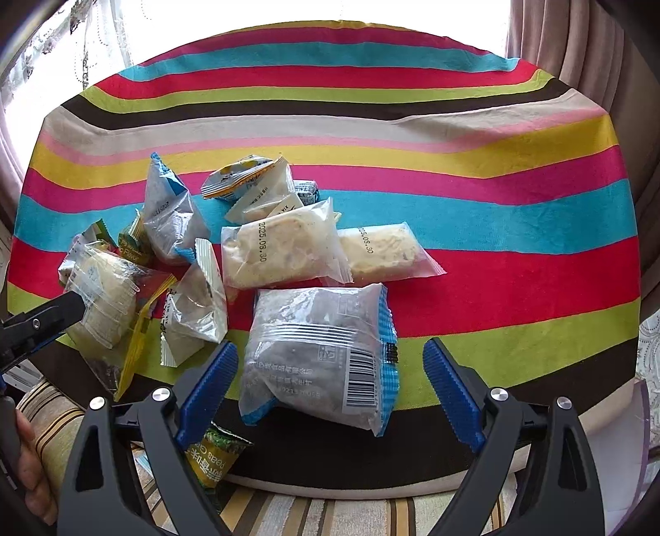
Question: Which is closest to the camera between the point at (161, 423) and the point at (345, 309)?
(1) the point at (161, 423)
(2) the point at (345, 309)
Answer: 1

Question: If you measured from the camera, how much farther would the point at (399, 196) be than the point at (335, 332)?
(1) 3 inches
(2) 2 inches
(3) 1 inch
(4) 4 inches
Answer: 4

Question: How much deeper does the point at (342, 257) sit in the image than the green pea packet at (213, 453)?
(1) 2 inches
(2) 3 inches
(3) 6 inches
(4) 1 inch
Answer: 1

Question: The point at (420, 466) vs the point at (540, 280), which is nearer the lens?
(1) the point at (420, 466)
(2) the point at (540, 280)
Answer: 1

